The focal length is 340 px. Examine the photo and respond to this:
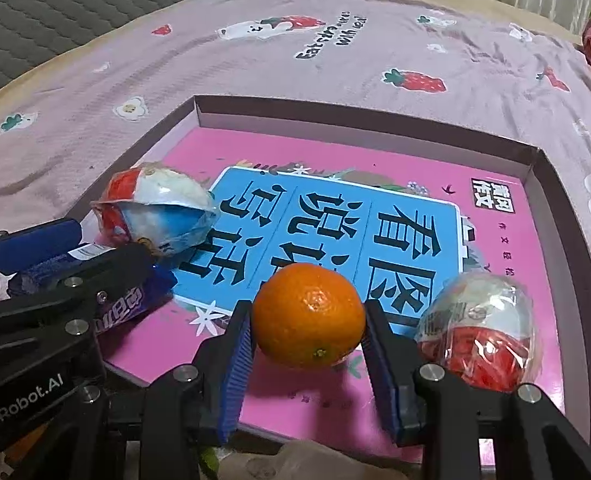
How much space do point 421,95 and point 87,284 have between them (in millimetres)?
348

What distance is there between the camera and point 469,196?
20.8 centimetres

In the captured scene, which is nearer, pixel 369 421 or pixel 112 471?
pixel 112 471

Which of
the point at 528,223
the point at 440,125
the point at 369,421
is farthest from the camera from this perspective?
the point at 440,125

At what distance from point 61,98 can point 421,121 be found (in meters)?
0.452

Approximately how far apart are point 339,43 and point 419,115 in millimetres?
205

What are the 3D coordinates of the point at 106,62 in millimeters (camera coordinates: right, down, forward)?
(-310, -281, 420)

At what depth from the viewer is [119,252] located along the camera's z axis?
125 millimetres

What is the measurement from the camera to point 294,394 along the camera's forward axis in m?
0.131

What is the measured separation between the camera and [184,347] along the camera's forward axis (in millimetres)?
147

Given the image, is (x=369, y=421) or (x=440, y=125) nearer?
(x=369, y=421)

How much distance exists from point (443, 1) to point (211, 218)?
38.84 inches

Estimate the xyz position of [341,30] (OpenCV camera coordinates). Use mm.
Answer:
(70, -325, 442)

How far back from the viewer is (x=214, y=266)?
0.585 ft

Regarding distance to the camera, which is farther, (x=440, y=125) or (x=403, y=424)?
(x=440, y=125)

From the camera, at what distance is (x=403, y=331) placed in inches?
5.80

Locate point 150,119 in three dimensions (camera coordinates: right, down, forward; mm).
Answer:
(-143, -116, 290)

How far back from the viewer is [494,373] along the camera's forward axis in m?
0.084

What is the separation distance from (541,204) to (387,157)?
0.124 m

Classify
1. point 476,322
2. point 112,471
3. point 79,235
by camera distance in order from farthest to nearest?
point 79,235, point 476,322, point 112,471

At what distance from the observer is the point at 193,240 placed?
17.1cm

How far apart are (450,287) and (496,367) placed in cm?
4.1

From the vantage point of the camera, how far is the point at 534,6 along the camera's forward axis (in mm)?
1533
